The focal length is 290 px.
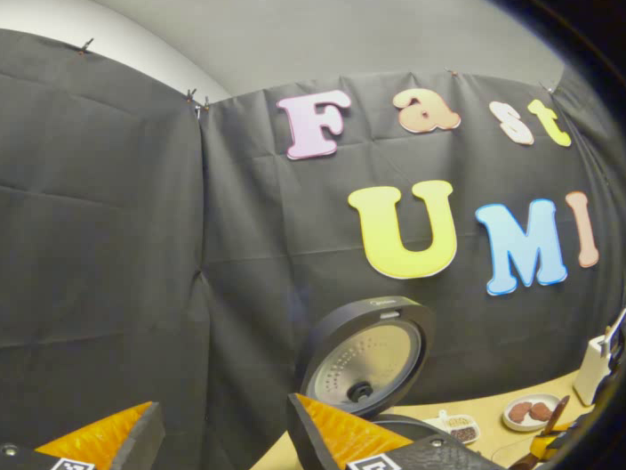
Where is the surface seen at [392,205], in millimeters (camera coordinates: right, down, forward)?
(262, -109, 895)

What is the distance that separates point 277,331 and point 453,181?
2.699 ft

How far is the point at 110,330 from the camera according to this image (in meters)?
0.543

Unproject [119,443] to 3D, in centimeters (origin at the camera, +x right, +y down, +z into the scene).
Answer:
(-7.3, 10.3, 6.8)

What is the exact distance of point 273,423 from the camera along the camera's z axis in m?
0.806

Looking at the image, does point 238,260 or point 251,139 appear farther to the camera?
point 251,139

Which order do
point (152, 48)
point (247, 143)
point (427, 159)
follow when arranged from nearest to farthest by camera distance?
point (427, 159), point (247, 143), point (152, 48)

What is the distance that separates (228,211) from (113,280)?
0.522m

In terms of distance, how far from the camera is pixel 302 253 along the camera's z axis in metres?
0.925

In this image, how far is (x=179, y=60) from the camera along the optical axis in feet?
8.191

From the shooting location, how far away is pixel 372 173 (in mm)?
948

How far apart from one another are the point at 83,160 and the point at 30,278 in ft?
1.354

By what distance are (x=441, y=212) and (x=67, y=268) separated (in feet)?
3.509

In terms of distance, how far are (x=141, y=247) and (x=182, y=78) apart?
279.9cm

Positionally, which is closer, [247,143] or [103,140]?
[103,140]

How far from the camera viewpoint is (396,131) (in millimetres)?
974

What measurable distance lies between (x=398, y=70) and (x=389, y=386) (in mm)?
1323

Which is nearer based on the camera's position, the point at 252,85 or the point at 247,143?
the point at 247,143

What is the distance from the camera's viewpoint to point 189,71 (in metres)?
2.622

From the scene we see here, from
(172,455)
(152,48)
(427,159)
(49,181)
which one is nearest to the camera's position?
(49,181)

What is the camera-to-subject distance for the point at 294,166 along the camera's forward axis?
1023mm

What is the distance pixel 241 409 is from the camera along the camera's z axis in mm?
835

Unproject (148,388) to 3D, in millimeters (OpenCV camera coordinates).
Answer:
(-429, 495, 587)
